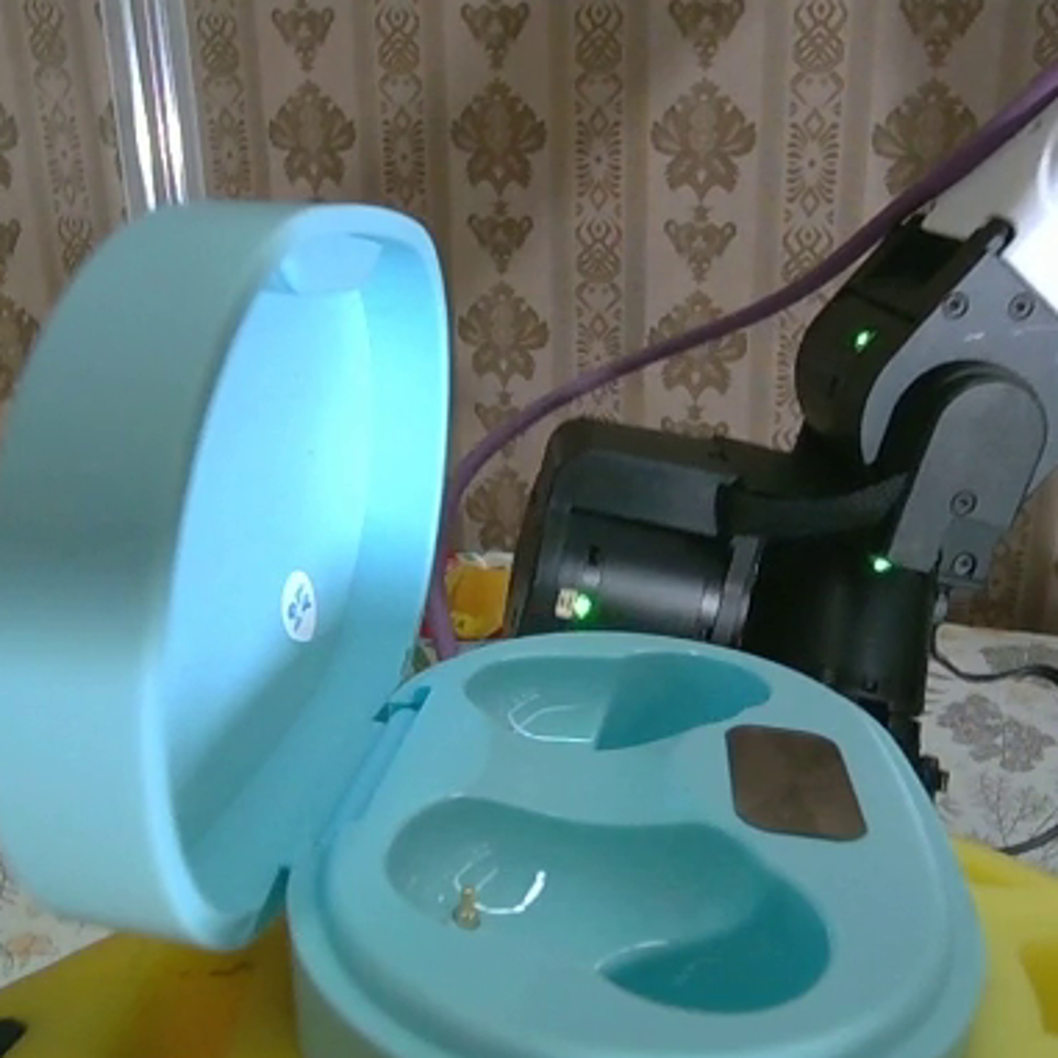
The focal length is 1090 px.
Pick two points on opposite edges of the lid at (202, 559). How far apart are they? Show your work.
Actual size ≈ 4.0 cm
Edges: (126, 929), (275, 206)
Size in the image = sqrt((275 - 126)^2 + (929 - 206)^2) = 738 px
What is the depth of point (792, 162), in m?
0.686
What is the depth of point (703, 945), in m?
0.063
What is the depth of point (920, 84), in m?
0.656
